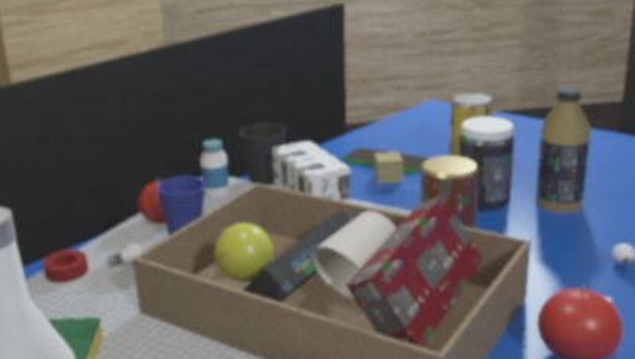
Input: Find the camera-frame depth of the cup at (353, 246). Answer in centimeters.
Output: approximately 81.2 cm
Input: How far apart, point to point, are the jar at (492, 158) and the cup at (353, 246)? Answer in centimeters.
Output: approximately 37.7 cm
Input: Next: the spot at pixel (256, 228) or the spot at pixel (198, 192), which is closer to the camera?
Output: the spot at pixel (256, 228)
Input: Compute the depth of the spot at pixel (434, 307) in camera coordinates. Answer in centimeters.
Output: approximately 79.0 cm
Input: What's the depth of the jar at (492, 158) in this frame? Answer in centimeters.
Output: approximately 110.9 cm
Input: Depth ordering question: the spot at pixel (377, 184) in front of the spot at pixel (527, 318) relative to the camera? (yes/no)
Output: no
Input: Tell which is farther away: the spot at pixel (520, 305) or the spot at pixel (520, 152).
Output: the spot at pixel (520, 152)
